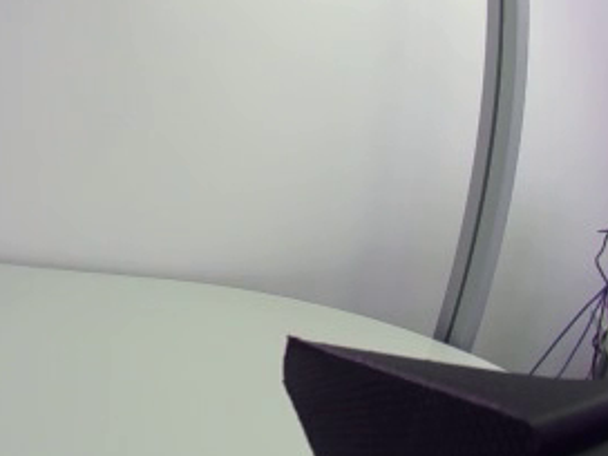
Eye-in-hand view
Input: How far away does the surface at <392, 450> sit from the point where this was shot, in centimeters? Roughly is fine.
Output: 8 centimeters
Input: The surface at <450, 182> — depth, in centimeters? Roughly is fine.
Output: 96 centimeters
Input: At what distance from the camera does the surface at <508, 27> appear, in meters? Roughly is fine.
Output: 0.66 meters
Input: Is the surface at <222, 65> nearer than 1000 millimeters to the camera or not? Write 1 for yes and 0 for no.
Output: 1
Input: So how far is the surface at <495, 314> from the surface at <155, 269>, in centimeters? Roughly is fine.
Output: 78 centimeters
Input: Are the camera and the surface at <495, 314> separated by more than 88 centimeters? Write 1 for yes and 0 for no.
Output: 1
